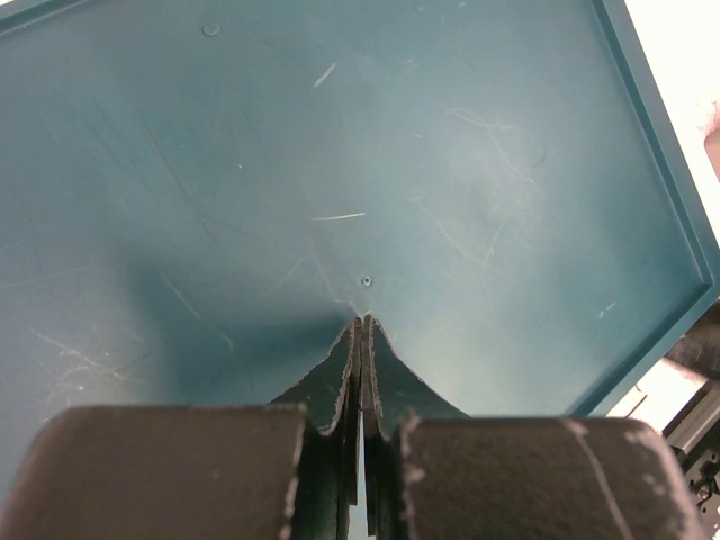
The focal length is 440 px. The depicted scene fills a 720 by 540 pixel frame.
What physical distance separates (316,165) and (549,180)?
99mm

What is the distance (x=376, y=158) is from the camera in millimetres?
151

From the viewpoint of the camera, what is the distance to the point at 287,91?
139 millimetres

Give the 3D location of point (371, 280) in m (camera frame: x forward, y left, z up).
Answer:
(0.152, -0.002, -0.003)

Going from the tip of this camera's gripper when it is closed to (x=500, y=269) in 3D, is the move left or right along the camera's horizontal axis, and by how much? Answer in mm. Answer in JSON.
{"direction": "right", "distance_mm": 54}

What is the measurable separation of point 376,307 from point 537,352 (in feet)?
0.249

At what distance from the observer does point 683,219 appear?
0.210 meters

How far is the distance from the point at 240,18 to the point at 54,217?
0.078m

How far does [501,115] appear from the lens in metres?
0.170

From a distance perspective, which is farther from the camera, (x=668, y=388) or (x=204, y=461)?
(x=668, y=388)

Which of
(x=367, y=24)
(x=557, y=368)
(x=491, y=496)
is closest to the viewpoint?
(x=491, y=496)

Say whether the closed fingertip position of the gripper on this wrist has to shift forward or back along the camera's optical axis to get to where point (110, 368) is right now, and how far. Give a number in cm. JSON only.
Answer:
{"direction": "back", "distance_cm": 2.6}

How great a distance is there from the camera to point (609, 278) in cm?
19.5

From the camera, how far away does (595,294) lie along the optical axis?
19.3cm

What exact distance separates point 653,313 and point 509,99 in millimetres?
123

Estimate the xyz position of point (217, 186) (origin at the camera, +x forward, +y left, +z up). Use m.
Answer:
(0.132, 0.044, 0.026)

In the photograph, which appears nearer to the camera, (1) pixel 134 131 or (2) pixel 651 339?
(1) pixel 134 131

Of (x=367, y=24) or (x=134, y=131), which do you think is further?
(x=367, y=24)

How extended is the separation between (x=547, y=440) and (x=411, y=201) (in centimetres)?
13.0

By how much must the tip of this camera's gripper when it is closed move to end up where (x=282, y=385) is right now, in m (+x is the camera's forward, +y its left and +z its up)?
(-0.008, 0.025, -0.018)

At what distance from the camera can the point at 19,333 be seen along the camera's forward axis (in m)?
0.115

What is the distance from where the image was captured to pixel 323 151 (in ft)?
0.472

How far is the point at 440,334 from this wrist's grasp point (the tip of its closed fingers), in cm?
3.3

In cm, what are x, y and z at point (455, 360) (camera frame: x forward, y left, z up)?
(16.6, -3.3, -3.3)

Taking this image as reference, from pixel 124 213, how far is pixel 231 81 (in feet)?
0.164

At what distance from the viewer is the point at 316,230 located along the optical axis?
144mm

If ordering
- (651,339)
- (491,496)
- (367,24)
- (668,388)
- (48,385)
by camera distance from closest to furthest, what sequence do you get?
(491,496)
(48,385)
(367,24)
(651,339)
(668,388)
